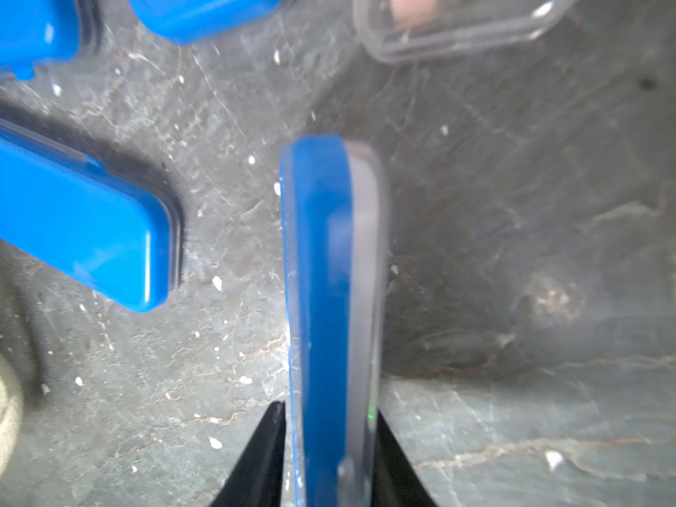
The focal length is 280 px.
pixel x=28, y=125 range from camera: 12.7 cm
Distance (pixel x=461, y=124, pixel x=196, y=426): 18.6 cm
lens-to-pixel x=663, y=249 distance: 7.2 cm
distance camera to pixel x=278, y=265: 10.8 cm
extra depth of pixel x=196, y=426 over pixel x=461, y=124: 8.2 cm
